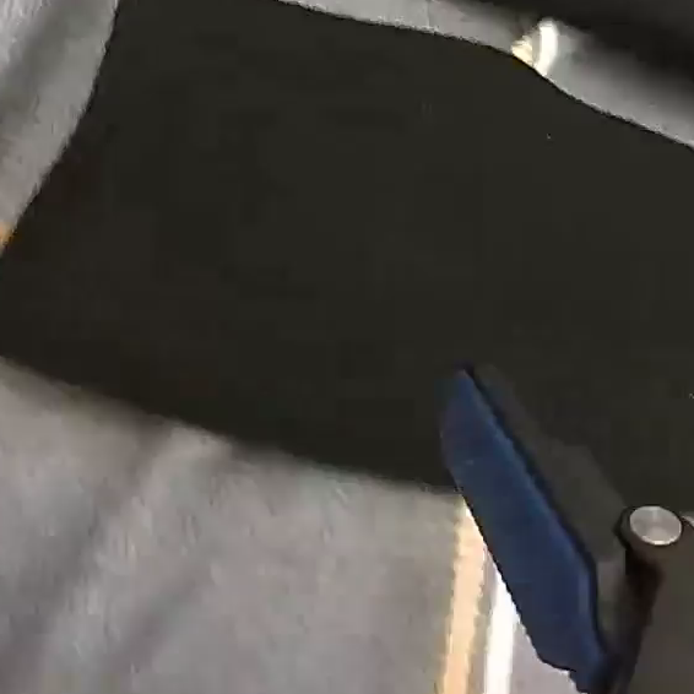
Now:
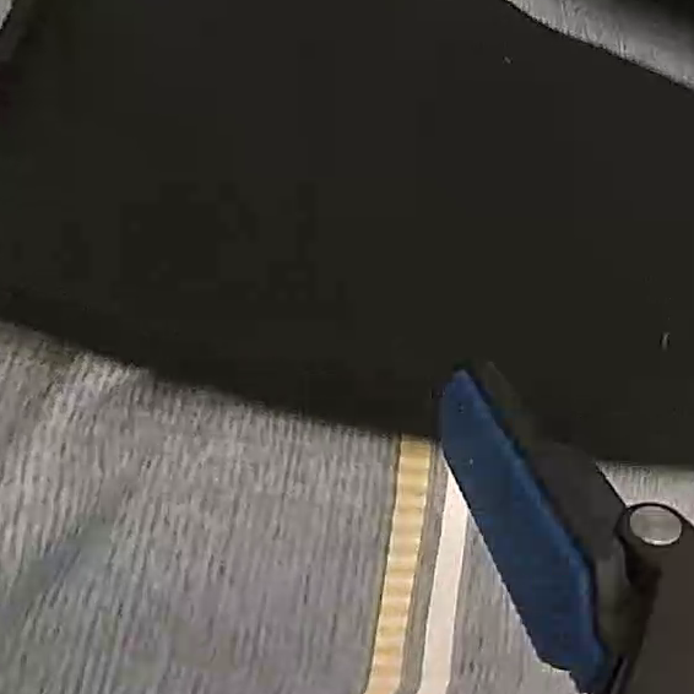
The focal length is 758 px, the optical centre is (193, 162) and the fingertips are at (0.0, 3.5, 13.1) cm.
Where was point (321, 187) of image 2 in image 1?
[383, 264]
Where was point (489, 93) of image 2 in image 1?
[531, 171]
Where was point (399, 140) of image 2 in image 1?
[452, 219]
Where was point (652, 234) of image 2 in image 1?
[678, 299]
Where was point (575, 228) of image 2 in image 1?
[610, 297]
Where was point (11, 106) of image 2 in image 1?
[90, 180]
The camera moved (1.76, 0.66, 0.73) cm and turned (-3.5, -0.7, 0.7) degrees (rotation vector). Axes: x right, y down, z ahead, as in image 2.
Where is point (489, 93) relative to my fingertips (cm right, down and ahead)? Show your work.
Same point in image 1: (531, 171)
Lens distortion: too large to triangulate
Depth by eye: about 17.2 cm
Right of the camera: about 7.1 cm
Down from the camera: about -1.7 cm
From the fingertips = (right, down, depth) - fingertips = (7.1, -1.7, 17.2) - (0.0, 3.5, 13.1) = (7.1, -5.2, 4.1) cm
Would closing now pinch that exact spot? no
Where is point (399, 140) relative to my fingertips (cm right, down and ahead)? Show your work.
Same point in image 1: (452, 219)
Lens distortion: too large to triangulate
Depth by eye: about 16.0 cm
Right of the camera: about 4.5 cm
Down from the camera: about -0.5 cm
From the fingertips = (right, down, depth) - fingertips = (4.5, -0.5, 16.0) - (0.0, 3.5, 13.1) = (4.5, -4.0, 2.9) cm
Would closing now pinch that exact spot? no
